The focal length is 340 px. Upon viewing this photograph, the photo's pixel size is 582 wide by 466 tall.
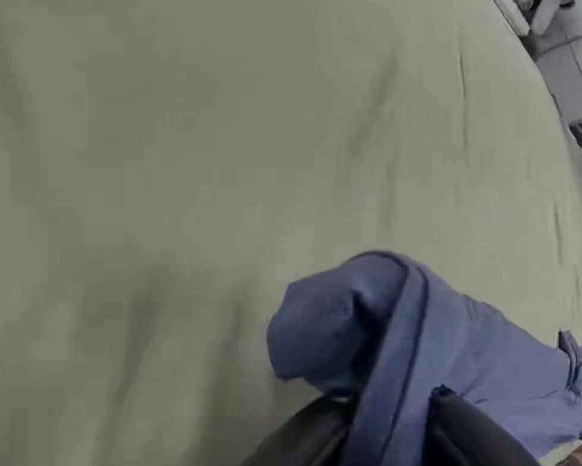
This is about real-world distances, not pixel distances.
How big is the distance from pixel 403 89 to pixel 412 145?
0.187 feet

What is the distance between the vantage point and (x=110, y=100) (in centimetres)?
13.2

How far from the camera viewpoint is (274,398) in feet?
0.462

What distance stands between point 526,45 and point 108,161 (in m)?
2.808

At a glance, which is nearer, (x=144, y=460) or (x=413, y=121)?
(x=144, y=460)

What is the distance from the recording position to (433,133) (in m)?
0.275

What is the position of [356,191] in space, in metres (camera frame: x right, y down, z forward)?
(0.039, -0.026, 0.203)

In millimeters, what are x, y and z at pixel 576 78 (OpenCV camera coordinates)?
(2488, -1460, 2076)

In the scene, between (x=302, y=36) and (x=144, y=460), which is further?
(x=302, y=36)

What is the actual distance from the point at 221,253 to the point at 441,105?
0.893ft

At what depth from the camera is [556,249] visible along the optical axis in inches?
17.39

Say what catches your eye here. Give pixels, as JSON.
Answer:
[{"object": "blue fabric", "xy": [468, 345]}]

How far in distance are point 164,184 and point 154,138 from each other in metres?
0.021

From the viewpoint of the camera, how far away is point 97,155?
0.415 ft

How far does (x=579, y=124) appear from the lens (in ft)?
6.689

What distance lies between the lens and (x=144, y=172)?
13.6 centimetres

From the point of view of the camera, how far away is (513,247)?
326mm

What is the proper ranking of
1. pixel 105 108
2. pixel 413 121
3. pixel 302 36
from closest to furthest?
pixel 105 108
pixel 302 36
pixel 413 121
